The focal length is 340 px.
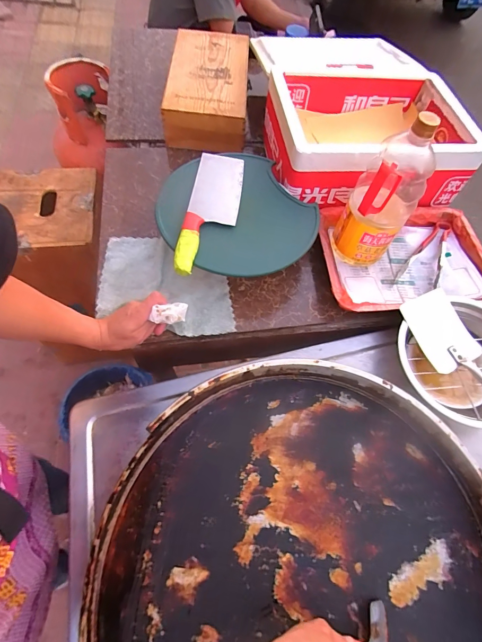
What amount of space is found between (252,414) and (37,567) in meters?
0.419

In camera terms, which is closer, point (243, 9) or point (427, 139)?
point (427, 139)

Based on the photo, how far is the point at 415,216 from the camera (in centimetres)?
72.9

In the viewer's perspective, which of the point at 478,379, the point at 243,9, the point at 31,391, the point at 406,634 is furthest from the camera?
the point at 243,9

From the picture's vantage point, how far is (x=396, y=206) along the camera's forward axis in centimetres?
56.4

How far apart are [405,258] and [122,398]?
0.632 metres

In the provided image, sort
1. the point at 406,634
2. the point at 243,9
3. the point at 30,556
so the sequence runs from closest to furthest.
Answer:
the point at 406,634 < the point at 30,556 < the point at 243,9

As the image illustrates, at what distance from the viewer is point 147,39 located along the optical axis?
39.90 inches

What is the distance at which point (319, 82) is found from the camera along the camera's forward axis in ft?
2.418

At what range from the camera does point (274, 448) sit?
1.696ft

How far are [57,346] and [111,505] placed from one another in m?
1.004

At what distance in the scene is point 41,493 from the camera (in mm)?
678

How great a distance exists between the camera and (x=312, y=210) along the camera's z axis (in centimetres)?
63.9

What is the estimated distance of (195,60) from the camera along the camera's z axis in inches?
32.74

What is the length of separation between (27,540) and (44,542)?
2.7 centimetres

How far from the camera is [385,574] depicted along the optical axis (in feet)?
1.452

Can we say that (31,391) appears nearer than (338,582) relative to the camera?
No

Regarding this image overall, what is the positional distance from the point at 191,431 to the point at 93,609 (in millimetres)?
230

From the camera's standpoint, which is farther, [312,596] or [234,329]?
[234,329]

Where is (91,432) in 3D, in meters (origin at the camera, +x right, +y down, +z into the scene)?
(-0.238, 0.179, 0.574)

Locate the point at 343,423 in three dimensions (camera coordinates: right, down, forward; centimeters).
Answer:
(16.5, 16.1, 53.0)

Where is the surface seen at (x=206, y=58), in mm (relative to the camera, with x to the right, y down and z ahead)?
(-83, -650, 824)

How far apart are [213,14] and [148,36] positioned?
0.314m
